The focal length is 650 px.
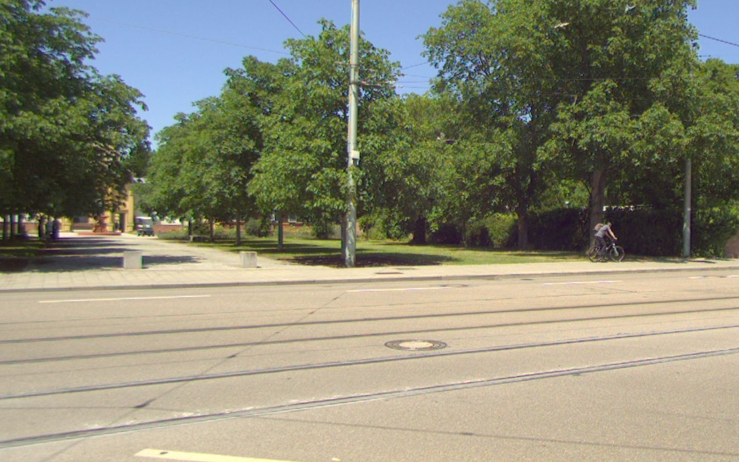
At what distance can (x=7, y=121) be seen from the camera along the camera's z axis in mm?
18179

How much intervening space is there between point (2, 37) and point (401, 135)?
11783 millimetres

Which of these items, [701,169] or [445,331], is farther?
[701,169]

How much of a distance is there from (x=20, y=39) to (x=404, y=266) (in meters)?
11.9

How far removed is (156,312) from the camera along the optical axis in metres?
9.86

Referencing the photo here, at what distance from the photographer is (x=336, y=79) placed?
2371 centimetres

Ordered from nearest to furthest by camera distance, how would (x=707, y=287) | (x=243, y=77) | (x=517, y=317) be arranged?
(x=517, y=317) < (x=707, y=287) < (x=243, y=77)

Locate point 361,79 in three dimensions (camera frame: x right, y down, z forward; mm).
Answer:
(-250, -5483, 24598)

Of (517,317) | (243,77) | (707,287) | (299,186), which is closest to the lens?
(517,317)

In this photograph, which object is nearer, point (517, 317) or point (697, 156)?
point (517, 317)

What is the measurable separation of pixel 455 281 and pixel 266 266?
6170 mm

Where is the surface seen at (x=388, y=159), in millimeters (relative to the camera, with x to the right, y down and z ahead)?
(713, -2419, 22922)

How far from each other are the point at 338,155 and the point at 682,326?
56.2 feet

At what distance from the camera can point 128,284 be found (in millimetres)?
13325

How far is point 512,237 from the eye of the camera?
3607 cm

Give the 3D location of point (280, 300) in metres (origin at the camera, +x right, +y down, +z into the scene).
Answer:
(-1.47, 1.14, 11.36)

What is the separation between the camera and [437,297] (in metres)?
11.9

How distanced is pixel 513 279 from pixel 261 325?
8.43m

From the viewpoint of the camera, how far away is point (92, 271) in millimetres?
16366

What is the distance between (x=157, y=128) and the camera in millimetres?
55998

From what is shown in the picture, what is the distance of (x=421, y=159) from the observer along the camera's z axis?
23.6 metres

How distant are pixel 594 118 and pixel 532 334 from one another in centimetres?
1932

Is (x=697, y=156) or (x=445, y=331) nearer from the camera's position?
(x=445, y=331)
